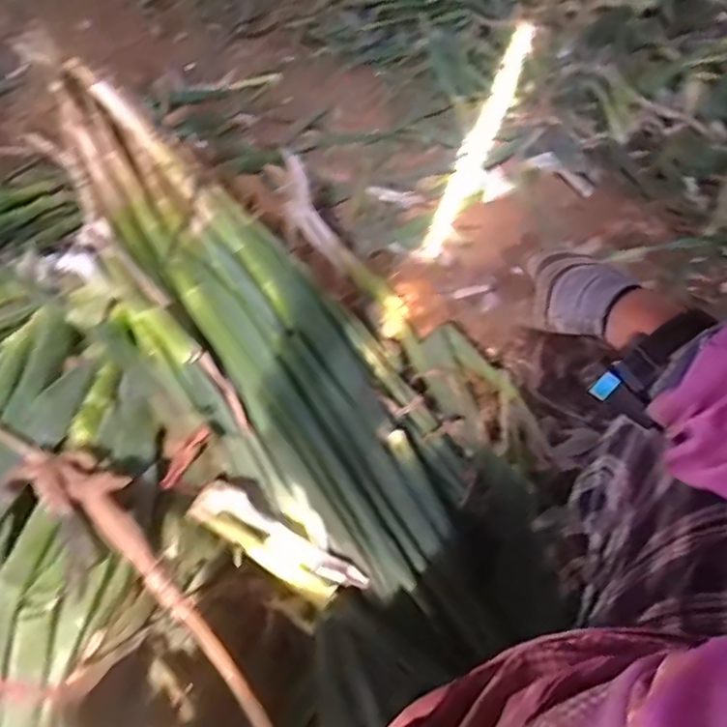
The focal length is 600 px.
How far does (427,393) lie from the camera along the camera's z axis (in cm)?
94.2

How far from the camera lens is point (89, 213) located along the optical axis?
2.578 feet

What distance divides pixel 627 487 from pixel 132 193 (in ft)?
2.276

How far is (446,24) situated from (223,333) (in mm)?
1510

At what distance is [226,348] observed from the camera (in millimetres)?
741

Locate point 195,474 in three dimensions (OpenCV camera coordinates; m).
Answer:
(-0.191, 0.126, 0.687)

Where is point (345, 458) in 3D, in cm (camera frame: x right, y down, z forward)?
(-2.1, 11.4, 72.3)

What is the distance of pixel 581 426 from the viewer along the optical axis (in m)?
1.073

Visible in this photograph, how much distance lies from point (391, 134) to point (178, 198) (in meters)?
1.096

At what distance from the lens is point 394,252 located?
140.0 cm

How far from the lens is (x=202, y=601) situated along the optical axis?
743 mm

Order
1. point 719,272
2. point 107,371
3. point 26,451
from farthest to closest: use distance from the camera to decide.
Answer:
point 719,272 → point 107,371 → point 26,451

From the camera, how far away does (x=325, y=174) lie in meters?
1.590

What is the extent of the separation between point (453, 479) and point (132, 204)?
0.562 m

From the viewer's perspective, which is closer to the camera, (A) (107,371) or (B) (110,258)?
(A) (107,371)

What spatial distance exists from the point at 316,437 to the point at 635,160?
4.267 feet

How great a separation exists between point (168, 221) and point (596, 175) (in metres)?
1.249

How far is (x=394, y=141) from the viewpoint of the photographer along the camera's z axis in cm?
176.0

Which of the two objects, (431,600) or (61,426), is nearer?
(61,426)

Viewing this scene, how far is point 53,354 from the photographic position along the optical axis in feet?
2.238

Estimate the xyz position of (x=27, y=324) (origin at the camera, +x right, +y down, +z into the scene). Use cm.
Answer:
(-39.2, -4.6, 70.5)

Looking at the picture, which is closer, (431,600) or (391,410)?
(431,600)

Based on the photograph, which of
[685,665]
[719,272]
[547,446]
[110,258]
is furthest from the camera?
[719,272]
